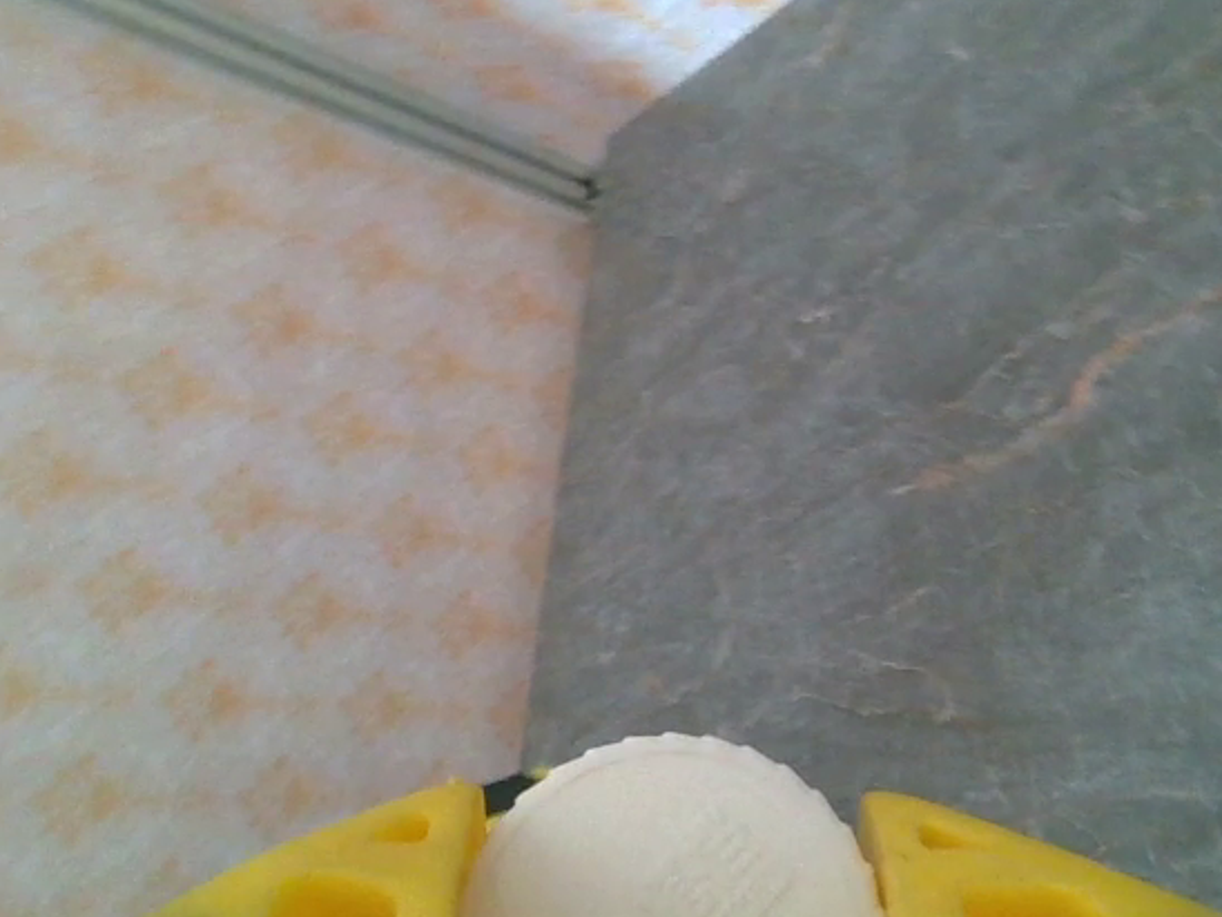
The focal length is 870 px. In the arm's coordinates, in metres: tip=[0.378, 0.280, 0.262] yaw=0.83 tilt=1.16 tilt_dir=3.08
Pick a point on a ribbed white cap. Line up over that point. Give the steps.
Ribbed white cap: at (674, 895)
Where the gripper would land: (690, 836)
Offset right in the picture ≈ 0.018 m
Offset up in the picture ≈ -0.004 m
Picture right, in the arm's axes = (cos(yaw), sin(yaw)) = (cos(0.83), sin(0.83)) = (0.675, 0.738)
Picture up, in the arm's axes = (-sin(yaw), cos(yaw)) = (-0.738, 0.675)
Move = offset right × picture right + offset up × picture up = 0.018 × (0.675, 0.738) + (-0.004) × (-0.738, 0.675) = (0.015, 0.011) m
New position = tip + move = (0.378, 0.280) + (0.015, 0.011) = (0.393, 0.291) m
Length of the move = √(0.015² + 0.011²) = 0.019 m
Already lined up (within 0.02 m)? 0.019 < 0.02, so yes
